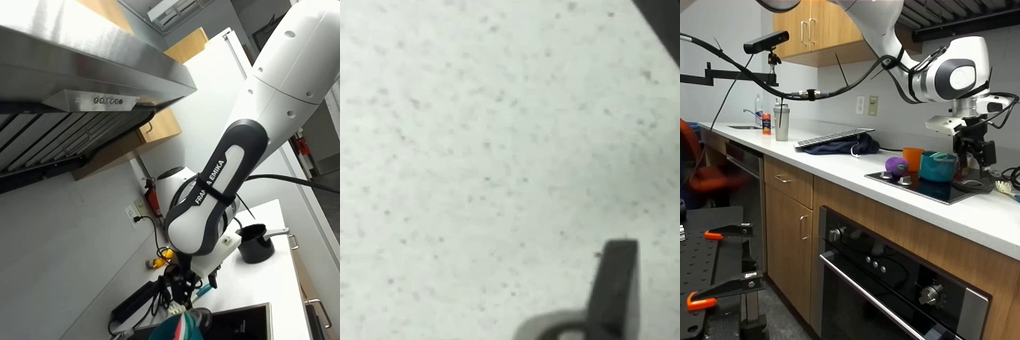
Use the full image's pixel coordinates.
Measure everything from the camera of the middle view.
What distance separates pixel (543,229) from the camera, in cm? approximately 23.0cm
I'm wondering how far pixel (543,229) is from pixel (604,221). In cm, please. approximately 1.9cm
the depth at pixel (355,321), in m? approximately 0.267m
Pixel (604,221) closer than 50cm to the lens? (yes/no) yes
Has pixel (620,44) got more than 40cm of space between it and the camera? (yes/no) no
